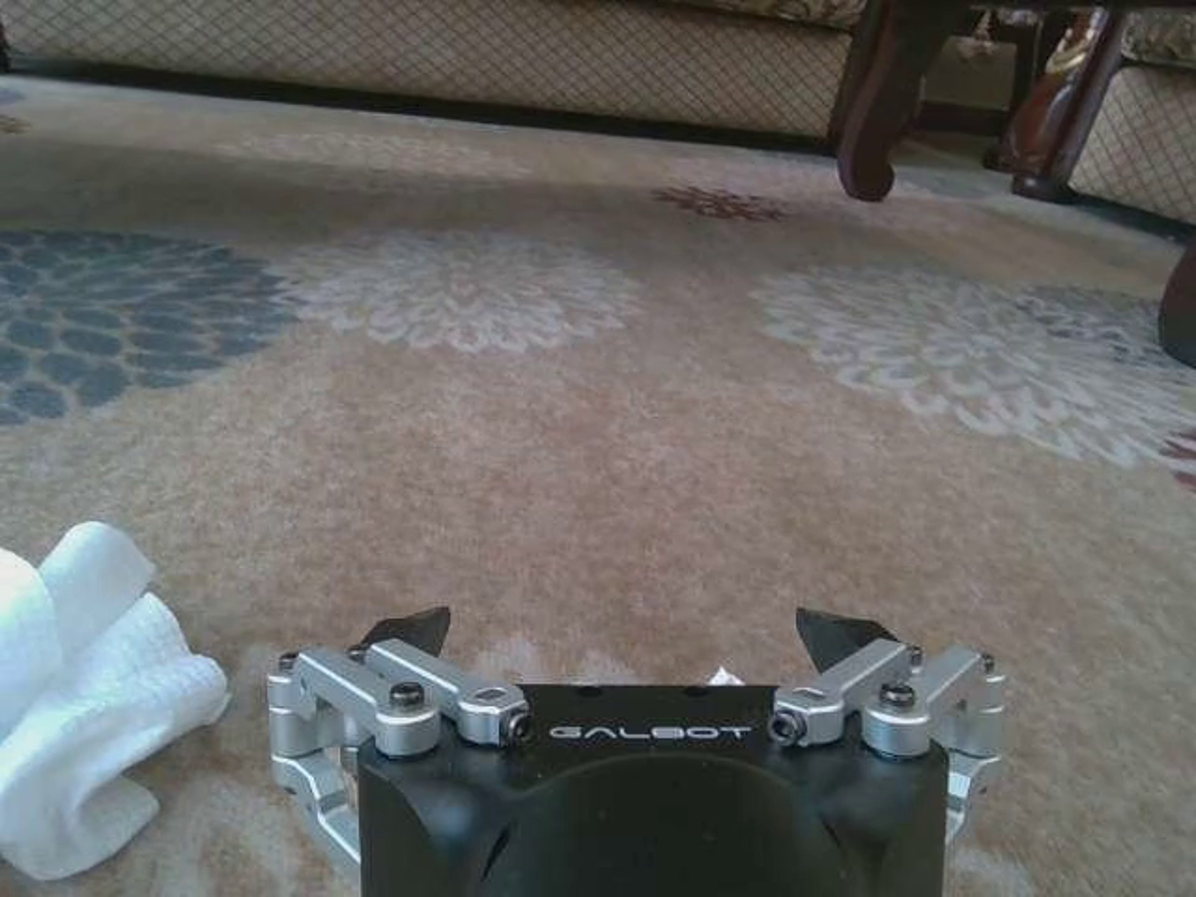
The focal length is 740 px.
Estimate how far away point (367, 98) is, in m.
1.522
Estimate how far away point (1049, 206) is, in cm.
144.7
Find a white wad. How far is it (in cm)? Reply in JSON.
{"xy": [85, 692], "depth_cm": 21.6}
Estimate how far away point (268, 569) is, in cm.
32.5
